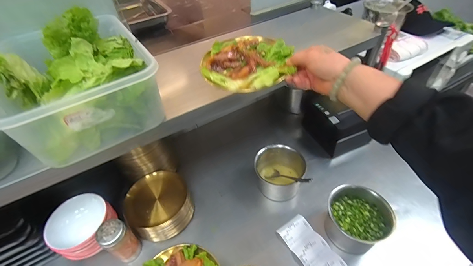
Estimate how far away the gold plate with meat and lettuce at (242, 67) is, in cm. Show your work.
Endpoints: (201, 75), (294, 66)
True size ≈ 16.6 cm
Size in the image = √((294 − 201)² + (75 − 66)²) = 93 px
Focal length ≈ 240 px
Distance from the camera = focal length × true size ÷ size in the image = 240 × 16.6 ÷ 93 = 42.8 cm
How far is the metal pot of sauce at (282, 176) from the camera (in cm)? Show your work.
Endpoints: (257, 179), (311, 179)
True size ≈ 14.9 cm
Size in the image = 311 − 257 = 54 px
Distance from the camera = focal length × true size ÷ size in the image = 240 × 14.9 ÷ 54 = 66.2 cm
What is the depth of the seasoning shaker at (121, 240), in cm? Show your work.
Endpoints: (100, 226), (139, 254)
True size ≈ 11.4 cm
Size in the image = √((139 − 100)² + (254 − 226)²) = 48 px
Distance from the camera = focal length × true size ÷ size in the image = 240 × 11.4 ÷ 48 = 57.0 cm
